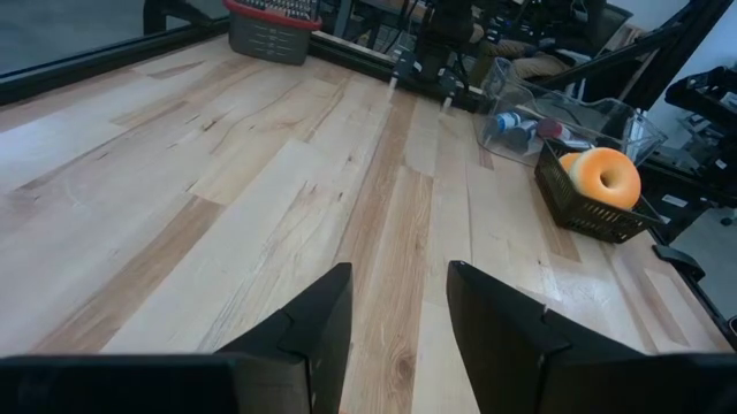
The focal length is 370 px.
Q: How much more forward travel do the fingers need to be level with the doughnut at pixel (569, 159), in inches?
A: 14.5
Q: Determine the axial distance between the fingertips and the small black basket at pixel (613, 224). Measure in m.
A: 0.308
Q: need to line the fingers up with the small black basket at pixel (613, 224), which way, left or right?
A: right
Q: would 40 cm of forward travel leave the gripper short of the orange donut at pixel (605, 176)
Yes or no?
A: no
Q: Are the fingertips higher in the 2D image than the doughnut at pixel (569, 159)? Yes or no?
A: no
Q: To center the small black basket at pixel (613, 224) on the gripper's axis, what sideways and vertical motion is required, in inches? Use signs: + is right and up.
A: (10.8, -4.3)
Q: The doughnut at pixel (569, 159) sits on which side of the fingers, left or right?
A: right
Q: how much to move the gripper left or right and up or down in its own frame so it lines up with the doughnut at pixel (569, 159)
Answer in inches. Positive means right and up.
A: (9.4, -1.7)
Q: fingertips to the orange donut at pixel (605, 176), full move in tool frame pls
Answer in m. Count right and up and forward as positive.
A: (0.253, -0.051, 0.311)
